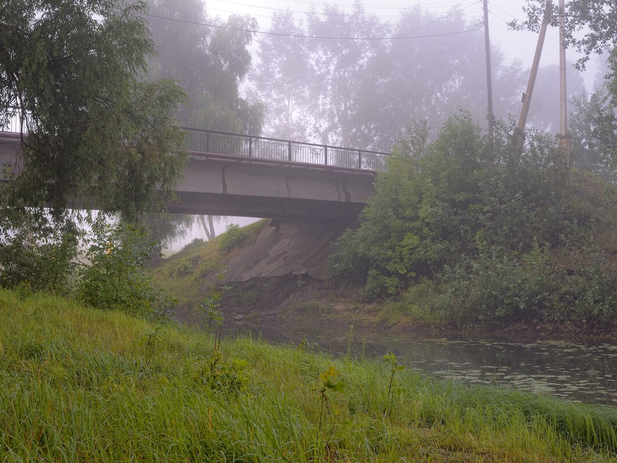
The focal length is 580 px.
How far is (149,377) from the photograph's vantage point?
17.5 ft

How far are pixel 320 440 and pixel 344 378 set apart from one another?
311 centimetres

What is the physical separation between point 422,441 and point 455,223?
18610mm

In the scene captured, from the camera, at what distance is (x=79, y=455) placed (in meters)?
3.37

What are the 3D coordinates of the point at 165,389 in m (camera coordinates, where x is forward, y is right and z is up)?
(4.38, -1.09, -1.21)

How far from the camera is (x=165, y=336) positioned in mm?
7111

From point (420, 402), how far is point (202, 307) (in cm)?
342

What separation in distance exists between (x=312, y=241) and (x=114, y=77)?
2033 centimetres

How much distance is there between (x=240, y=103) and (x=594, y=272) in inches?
951

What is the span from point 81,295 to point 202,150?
13.6 metres

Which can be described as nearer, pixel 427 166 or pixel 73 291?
pixel 73 291

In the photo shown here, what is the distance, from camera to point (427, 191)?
23.3 metres

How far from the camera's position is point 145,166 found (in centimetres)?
1218

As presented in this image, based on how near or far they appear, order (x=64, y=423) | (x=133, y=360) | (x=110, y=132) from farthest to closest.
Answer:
(x=110, y=132)
(x=133, y=360)
(x=64, y=423)

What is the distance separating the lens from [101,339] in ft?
22.2

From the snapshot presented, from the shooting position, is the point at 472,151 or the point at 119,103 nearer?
the point at 119,103

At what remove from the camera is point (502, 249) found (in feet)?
66.9

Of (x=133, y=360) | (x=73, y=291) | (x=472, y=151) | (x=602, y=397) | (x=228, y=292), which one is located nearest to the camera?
(x=133, y=360)

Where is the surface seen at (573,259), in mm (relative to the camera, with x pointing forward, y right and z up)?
(19034, 8676, -909)

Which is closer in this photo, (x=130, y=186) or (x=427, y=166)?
(x=130, y=186)

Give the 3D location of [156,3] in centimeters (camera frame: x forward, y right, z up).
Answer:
(3461, -920, 1379)

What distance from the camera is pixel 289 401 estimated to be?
457cm

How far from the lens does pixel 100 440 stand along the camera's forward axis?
3511mm
